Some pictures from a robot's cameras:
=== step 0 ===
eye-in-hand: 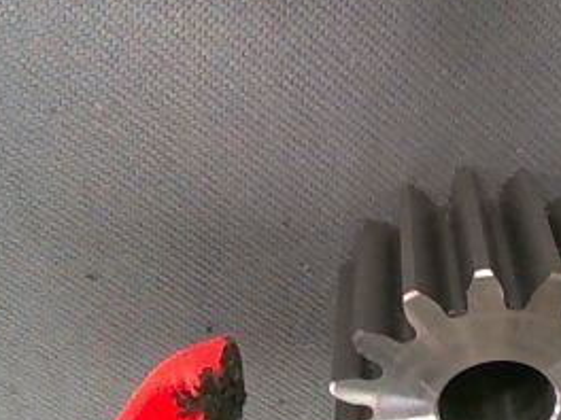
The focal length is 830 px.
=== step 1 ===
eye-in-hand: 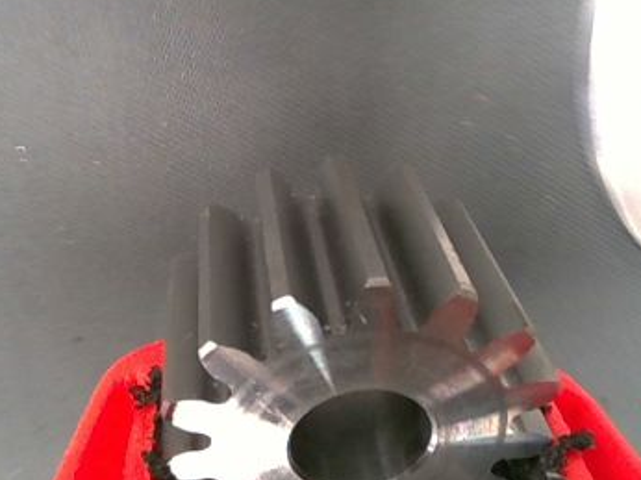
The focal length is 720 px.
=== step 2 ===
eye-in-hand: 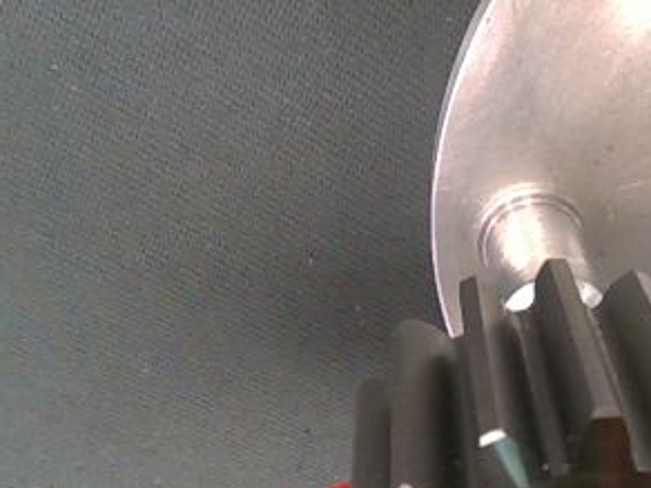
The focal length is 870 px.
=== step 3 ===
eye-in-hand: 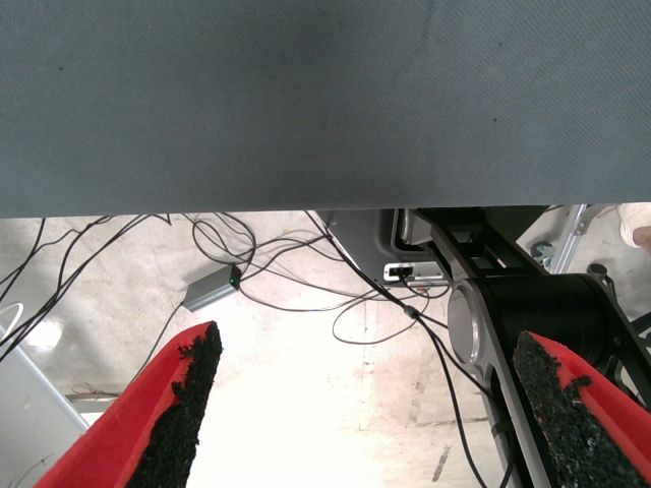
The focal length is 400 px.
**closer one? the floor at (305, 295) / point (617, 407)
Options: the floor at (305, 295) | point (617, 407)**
point (617, 407)

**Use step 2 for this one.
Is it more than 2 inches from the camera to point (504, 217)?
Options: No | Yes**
Yes

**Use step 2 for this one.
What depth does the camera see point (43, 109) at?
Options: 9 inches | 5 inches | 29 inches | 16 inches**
5 inches

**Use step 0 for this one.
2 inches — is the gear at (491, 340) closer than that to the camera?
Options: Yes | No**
No

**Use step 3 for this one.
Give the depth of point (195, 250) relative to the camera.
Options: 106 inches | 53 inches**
53 inches

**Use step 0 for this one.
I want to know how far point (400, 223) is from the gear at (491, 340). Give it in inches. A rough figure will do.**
1 inch.

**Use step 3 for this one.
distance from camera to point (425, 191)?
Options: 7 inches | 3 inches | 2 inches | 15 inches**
7 inches

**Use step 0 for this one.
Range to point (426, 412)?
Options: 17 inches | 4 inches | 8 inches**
4 inches

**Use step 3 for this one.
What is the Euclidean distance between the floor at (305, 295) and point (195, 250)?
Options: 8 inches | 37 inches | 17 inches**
17 inches

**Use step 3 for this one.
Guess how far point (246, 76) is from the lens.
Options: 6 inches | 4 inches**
6 inches

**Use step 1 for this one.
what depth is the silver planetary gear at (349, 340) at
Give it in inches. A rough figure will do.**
3 inches.

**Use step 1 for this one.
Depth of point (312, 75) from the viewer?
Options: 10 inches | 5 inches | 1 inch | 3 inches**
5 inches

